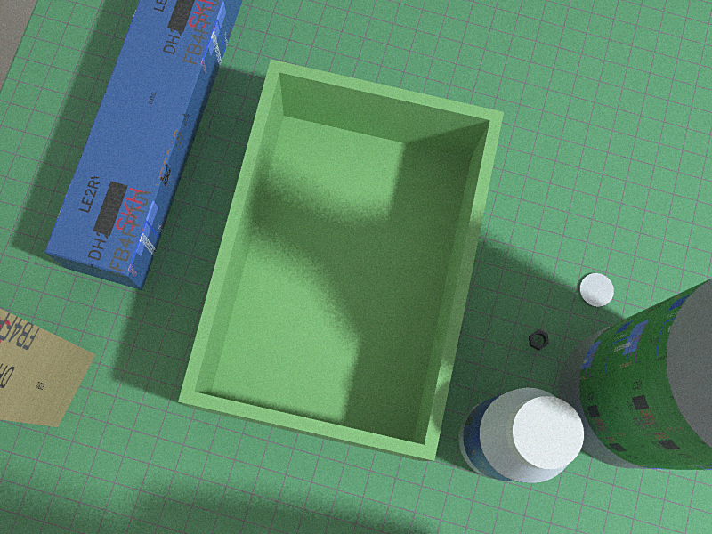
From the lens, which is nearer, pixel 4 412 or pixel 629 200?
pixel 4 412

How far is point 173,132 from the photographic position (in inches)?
17.78

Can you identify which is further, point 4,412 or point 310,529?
point 310,529

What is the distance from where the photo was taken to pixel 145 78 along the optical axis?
45.7 cm

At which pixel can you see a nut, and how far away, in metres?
(543, 335), 0.471 metres

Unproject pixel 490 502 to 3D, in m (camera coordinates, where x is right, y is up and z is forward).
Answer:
(0.071, -0.124, 0.453)

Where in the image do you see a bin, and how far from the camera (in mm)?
(345, 262), 475 mm

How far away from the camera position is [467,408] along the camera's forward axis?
464 millimetres

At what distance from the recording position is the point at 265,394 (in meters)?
0.458

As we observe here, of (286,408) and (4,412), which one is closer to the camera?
(4,412)

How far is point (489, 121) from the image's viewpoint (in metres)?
0.439

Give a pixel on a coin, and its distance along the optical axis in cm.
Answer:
(596, 290), 47.9 cm

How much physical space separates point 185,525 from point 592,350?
225mm

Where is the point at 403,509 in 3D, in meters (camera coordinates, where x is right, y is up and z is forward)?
(0.025, -0.127, 0.450)

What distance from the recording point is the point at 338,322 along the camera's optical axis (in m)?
0.468

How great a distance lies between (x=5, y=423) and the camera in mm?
452

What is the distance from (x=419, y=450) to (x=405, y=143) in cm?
18.1

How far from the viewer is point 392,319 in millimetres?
469

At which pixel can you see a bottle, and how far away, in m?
[521, 436], 0.359 m

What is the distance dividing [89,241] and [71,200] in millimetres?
24

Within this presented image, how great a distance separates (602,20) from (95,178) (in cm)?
30.9
